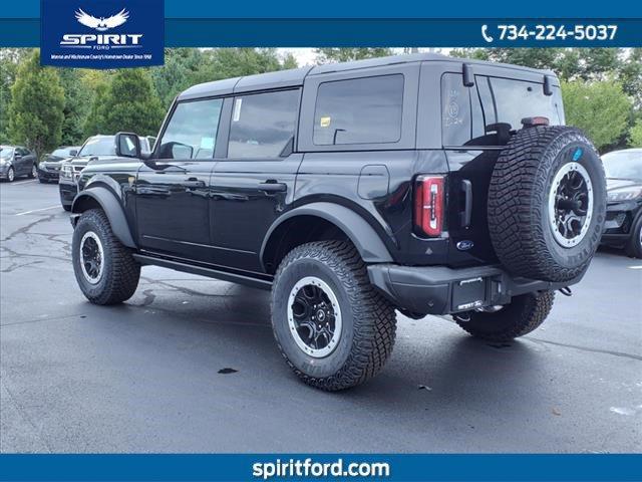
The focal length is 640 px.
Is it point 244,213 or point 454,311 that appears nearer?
point 454,311

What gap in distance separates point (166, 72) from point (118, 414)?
33.3 metres

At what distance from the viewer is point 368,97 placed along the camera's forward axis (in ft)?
13.6

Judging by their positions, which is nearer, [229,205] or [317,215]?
[317,215]

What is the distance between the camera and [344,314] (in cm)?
400

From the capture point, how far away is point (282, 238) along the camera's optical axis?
4598 millimetres

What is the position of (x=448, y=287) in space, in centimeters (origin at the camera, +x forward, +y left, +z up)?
(373, -75, -27)

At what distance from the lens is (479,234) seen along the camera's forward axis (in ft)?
12.9

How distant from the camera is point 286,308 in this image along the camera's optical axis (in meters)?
4.35

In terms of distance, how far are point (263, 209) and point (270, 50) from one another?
2878cm

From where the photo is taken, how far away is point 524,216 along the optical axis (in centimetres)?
367

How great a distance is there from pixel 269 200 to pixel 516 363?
7.26ft

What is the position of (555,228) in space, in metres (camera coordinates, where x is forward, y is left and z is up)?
(3.80, -1.39, 0.07)

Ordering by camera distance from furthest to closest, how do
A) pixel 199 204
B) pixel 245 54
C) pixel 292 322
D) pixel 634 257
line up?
1. pixel 245 54
2. pixel 634 257
3. pixel 199 204
4. pixel 292 322

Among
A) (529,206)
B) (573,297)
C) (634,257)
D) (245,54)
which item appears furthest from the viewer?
(245,54)

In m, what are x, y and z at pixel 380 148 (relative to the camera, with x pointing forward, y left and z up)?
(3.99, -0.37, 0.58)

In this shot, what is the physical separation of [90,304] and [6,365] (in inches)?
71.6

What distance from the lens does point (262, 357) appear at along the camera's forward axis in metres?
4.88

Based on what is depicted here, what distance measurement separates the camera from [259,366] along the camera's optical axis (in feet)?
15.4

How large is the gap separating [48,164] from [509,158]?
24.0m

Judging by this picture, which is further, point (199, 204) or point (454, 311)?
point (199, 204)

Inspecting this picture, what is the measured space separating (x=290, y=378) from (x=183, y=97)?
280cm

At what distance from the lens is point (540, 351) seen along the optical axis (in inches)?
199
